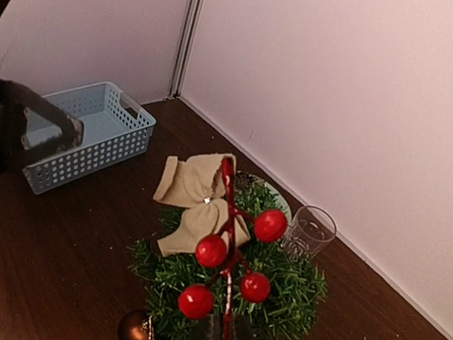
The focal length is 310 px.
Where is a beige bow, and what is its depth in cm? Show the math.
Location: (191, 184)
Endpoints: (194, 156), (194, 248)
Size in pixels = 248 - 156 = 92 px
Physical size ≈ 7.8 cm
Depth = focal length × physical size / size in pixels = 310 × 7.8 / 92 = 26.3 cm
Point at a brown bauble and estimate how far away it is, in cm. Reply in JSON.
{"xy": [134, 325], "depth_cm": 25.1}
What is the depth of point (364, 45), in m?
0.52
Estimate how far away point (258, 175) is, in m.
0.74
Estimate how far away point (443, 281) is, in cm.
50.2
